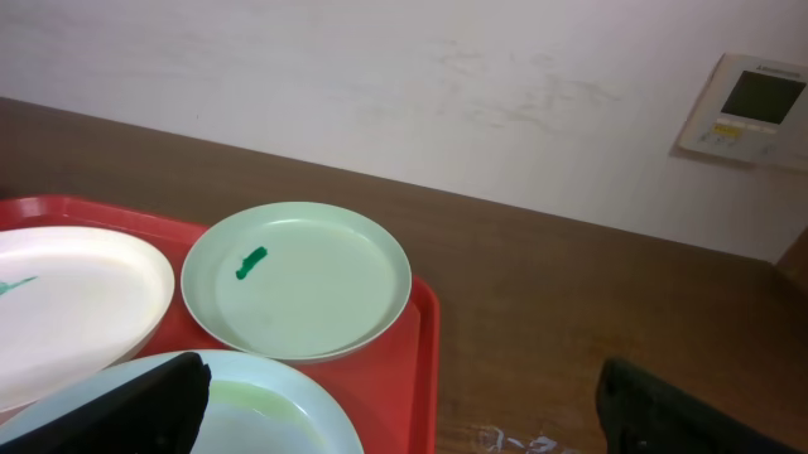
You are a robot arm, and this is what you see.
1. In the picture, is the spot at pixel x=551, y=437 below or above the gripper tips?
below
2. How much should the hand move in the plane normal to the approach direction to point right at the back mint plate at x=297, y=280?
left: 9.3 cm / down: 12.4 cm
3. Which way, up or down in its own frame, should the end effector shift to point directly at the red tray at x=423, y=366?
down
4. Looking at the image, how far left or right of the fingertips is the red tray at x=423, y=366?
right: 1.6 cm
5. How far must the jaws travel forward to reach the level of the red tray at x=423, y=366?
16.4 cm
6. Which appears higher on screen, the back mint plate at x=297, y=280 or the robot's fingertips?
the back mint plate at x=297, y=280
